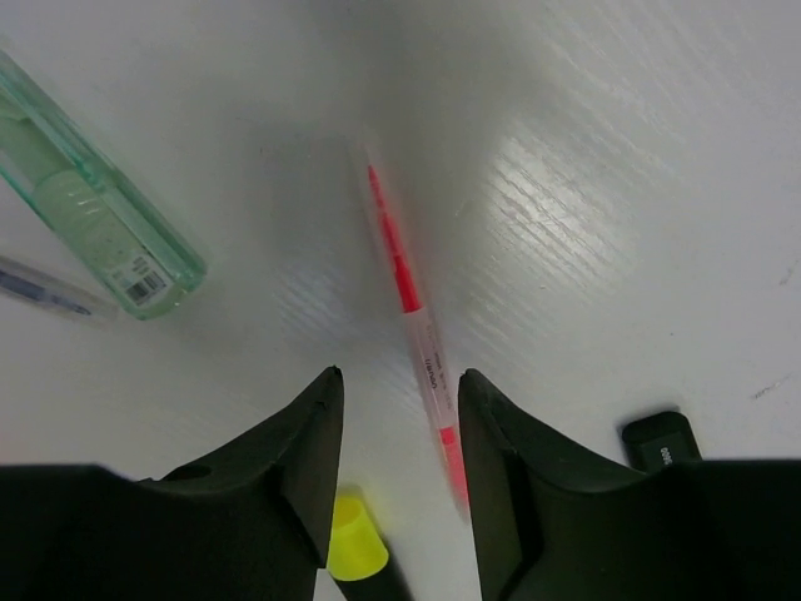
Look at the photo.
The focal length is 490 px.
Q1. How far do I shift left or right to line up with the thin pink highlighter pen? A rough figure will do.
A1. Right 13 mm.

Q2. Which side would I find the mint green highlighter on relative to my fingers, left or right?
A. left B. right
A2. A.

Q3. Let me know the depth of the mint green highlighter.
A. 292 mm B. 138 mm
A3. B.

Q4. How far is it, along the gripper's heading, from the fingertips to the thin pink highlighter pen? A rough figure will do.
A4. 11 mm.

